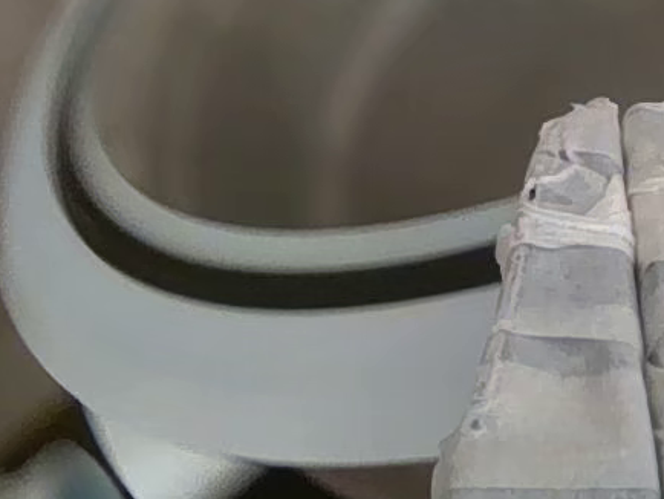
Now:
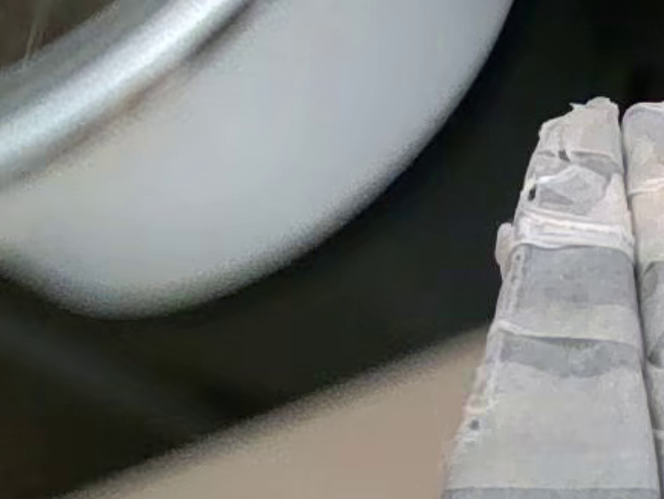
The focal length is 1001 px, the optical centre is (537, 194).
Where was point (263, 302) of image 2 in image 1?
out of view
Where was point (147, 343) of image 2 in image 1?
out of view
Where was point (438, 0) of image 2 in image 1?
out of view
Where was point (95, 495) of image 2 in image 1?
out of view
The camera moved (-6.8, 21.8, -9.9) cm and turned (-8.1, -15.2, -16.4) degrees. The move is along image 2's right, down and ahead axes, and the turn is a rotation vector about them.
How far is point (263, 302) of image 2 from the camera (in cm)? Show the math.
Same point in image 1: out of view, so can't triangulate
Depth by eye: about 40.8 cm
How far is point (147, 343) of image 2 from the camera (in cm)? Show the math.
Same point in image 1: out of view, so can't triangulate
Depth by eye: about 42.5 cm
